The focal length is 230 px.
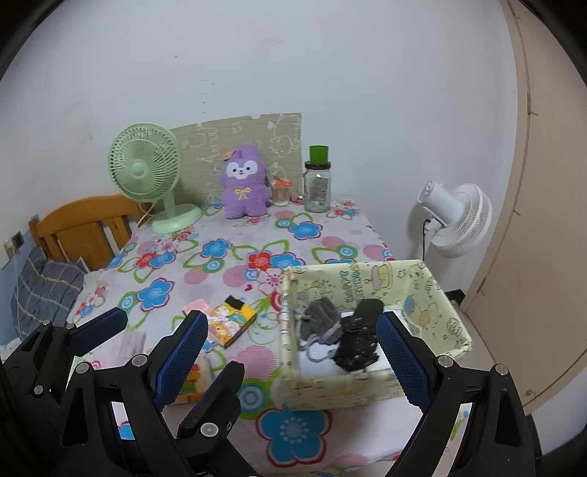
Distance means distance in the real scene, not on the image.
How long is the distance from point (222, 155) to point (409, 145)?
0.64 meters

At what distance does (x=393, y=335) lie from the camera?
9.1cm

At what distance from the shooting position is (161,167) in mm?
450

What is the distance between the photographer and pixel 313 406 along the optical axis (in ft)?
0.62

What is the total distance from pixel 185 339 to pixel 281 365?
0.11 metres

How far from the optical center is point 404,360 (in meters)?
0.08

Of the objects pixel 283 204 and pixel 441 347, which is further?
pixel 283 204

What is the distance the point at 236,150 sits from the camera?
62.7 cm

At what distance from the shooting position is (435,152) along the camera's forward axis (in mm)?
667

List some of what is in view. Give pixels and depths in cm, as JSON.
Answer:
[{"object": "pale yellow fabric box", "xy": [367, 385], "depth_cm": 15.6}, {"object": "black sock", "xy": [358, 338], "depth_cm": 23.7}, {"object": "grey sock", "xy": [323, 316], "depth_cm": 26.7}]

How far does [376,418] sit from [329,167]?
559mm

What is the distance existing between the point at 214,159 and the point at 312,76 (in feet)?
1.33

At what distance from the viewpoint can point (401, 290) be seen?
0.982 feet

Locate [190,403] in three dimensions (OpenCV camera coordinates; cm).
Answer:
(-12.6, 18.9, 21.4)

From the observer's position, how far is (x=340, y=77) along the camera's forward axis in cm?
52.9

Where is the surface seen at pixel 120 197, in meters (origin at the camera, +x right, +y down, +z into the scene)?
(-0.629, -0.197, 0.637)

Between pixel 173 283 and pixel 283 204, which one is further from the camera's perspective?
pixel 283 204

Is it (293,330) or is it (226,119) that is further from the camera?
(226,119)
